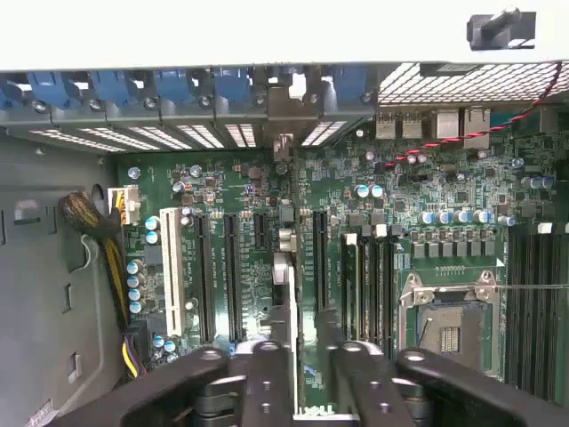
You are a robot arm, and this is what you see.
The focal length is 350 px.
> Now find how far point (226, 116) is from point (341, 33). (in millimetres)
57 millimetres
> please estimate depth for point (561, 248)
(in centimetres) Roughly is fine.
26 centimetres
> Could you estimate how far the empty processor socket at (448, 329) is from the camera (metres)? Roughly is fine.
0.26 metres
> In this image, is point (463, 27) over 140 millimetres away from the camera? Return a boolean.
False
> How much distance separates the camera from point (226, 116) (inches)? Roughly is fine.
5 inches
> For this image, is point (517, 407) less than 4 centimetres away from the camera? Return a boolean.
False
